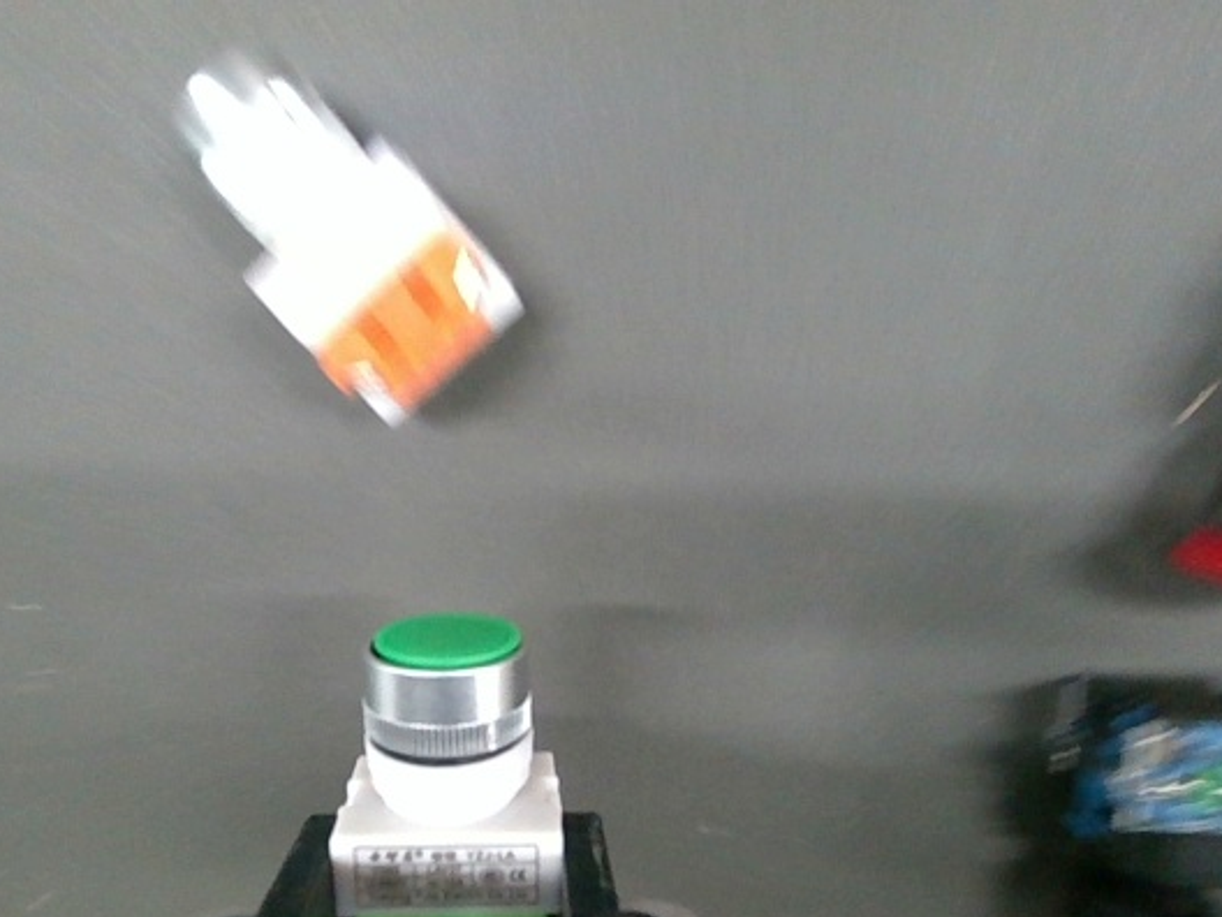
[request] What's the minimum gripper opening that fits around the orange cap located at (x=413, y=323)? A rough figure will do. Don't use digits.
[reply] Twenty millimetres.
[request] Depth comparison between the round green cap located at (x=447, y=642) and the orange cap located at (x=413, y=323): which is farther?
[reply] The orange cap.
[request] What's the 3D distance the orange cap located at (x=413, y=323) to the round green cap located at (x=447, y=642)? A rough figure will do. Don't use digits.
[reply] Sixty-three millimetres.
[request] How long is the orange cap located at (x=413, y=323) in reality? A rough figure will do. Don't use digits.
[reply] Thirty-four millimetres.
